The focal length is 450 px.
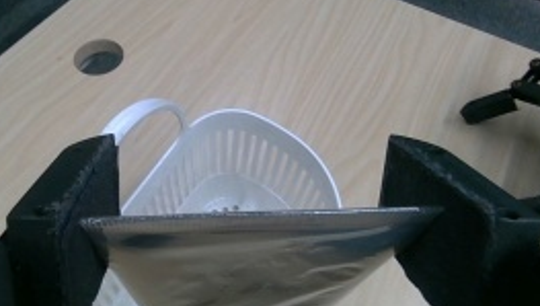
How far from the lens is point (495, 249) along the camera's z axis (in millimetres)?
73

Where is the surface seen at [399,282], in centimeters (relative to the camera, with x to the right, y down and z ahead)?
(9.2, 9.4, 34.2)

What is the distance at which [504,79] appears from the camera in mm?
465

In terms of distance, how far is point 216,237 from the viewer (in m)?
0.074

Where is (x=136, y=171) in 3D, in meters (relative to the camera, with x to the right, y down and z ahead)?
(-0.112, 0.016, 0.364)

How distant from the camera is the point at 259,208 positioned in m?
0.351

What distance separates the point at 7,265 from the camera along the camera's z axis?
2.41 inches

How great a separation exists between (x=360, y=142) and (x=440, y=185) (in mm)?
322

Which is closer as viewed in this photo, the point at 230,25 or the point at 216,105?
the point at 216,105

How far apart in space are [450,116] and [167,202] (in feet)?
0.920

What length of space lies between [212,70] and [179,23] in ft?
0.247

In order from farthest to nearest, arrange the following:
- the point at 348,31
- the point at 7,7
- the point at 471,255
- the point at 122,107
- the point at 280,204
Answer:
the point at 7,7 > the point at 348,31 > the point at 122,107 > the point at 280,204 > the point at 471,255

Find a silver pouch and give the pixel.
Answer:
(243, 284)

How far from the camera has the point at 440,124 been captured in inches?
16.80

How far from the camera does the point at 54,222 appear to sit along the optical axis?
0.214 feet

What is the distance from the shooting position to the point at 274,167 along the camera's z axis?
12.19 inches

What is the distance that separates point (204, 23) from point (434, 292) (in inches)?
16.59

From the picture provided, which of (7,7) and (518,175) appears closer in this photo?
(518,175)
